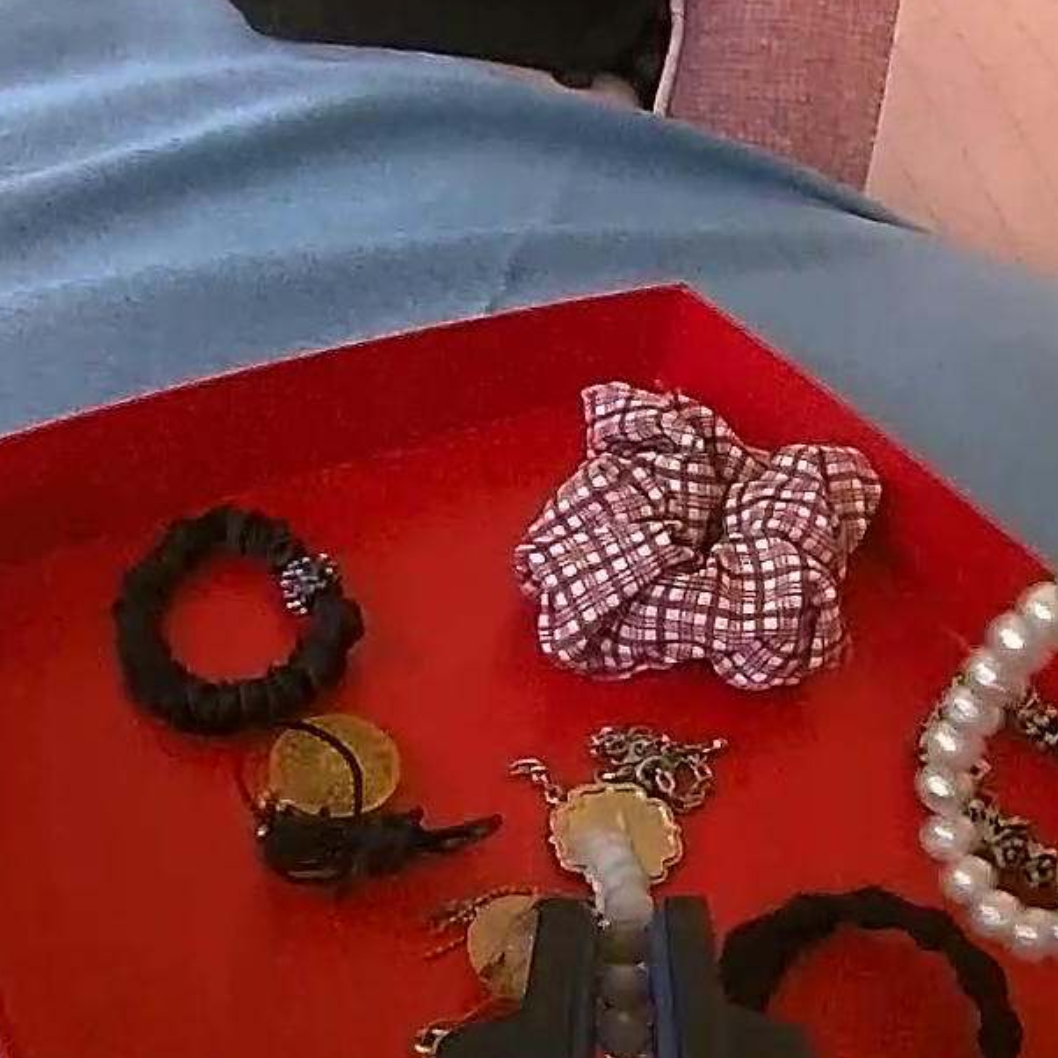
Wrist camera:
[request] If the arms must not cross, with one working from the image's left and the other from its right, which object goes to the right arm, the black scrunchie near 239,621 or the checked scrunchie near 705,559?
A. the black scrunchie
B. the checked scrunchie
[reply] B
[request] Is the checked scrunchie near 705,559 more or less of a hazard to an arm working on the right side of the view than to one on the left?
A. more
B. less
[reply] A
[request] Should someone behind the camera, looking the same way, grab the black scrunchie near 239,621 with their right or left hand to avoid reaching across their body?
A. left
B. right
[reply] A
